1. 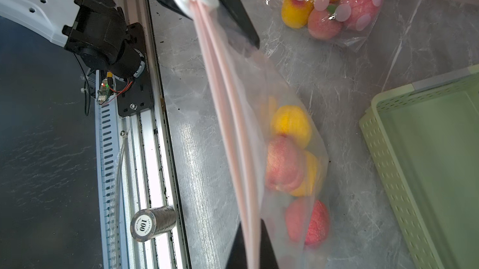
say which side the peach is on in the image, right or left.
right

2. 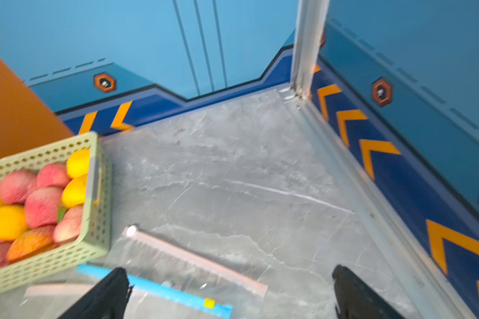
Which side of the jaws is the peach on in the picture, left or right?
left

